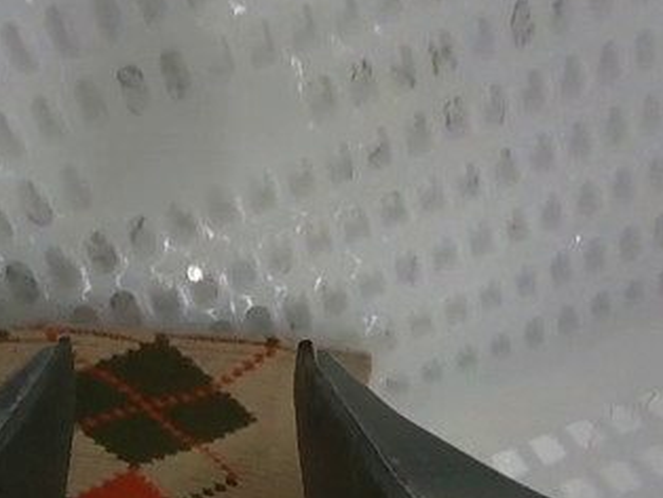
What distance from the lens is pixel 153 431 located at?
0.19 m

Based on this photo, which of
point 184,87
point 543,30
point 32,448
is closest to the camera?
point 32,448

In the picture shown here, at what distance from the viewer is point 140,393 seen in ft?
0.61

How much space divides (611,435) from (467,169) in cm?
7.8

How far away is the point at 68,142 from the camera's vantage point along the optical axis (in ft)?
0.56

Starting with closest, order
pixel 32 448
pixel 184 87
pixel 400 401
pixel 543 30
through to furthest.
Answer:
pixel 32 448
pixel 184 87
pixel 543 30
pixel 400 401

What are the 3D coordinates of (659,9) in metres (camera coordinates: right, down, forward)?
(0.075, -0.055, 0.206)

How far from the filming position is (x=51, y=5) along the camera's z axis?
0.525 feet

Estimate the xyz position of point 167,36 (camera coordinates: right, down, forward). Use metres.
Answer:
(-0.034, -0.044, 0.170)

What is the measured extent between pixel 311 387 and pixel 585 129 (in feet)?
0.37

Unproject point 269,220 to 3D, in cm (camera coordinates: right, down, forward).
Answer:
(-1.5, -0.7, 19.2)

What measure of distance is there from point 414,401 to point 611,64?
0.314 feet

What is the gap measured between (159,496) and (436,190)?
100mm

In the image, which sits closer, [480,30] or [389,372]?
[480,30]

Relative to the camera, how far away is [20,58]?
0.529ft

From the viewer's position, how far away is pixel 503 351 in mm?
227

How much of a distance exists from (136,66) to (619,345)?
150 millimetres

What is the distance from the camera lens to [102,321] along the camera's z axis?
185mm

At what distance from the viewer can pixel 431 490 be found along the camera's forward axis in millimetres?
87

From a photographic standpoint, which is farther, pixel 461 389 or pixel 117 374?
pixel 461 389

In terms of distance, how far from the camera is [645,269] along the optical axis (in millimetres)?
232

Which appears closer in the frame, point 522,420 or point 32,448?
point 32,448

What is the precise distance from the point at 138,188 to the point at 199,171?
14 mm
